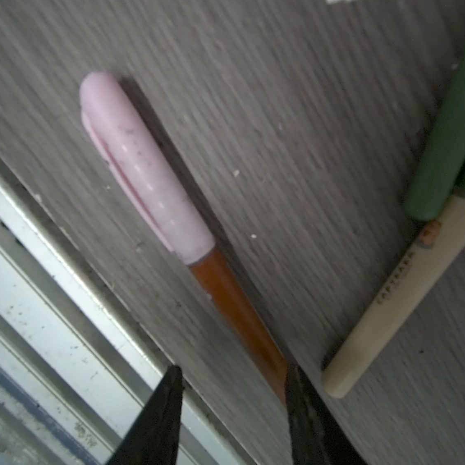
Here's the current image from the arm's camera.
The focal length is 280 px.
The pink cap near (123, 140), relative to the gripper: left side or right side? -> Left.
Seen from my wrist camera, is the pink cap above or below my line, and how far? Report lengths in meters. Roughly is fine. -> 0.07 meters up.
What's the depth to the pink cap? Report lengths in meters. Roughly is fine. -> ~0.08 meters.
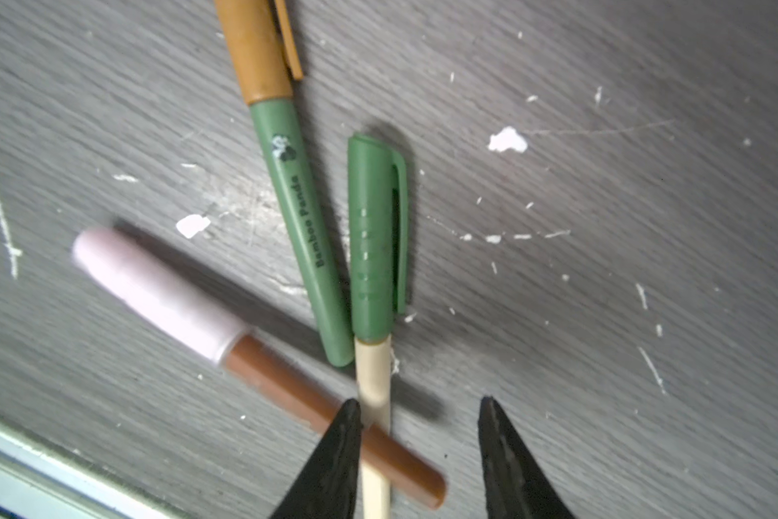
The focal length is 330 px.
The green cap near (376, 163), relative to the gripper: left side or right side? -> Left.
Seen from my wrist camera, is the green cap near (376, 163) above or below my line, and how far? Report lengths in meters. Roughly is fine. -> 0.06 meters up.
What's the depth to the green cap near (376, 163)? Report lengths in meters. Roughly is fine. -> ~0.09 meters.
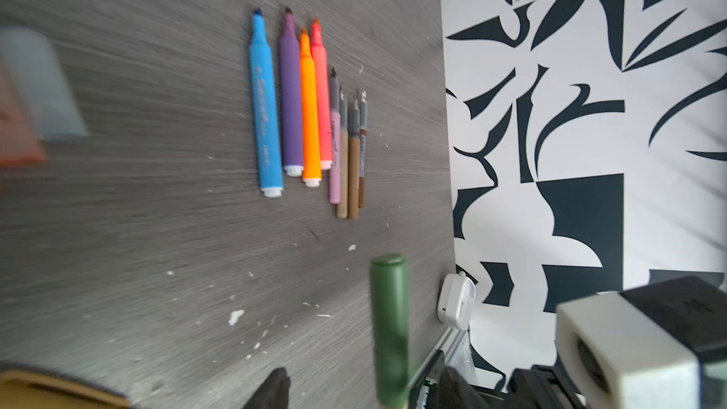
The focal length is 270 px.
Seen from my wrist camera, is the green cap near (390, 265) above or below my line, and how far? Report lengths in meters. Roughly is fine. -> 0.04 meters up.
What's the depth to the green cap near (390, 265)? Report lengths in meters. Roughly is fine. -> ~0.08 meters.
